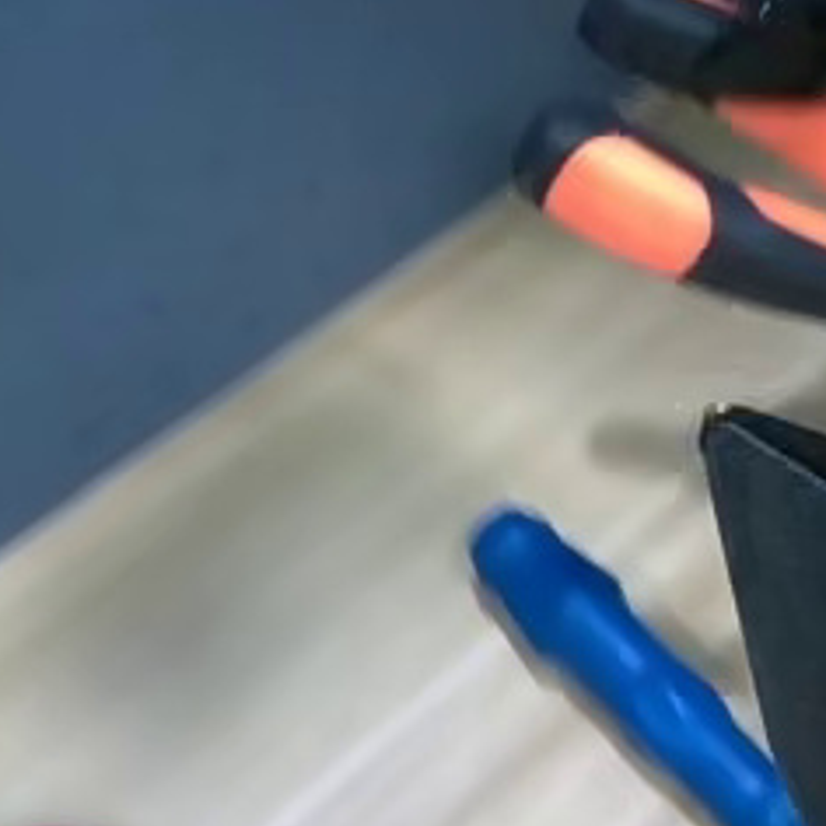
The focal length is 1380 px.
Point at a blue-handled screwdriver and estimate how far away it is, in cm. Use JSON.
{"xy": [568, 607], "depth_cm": 28.5}
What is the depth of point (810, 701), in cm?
11.0
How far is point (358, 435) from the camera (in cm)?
34.4
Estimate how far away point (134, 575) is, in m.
0.321
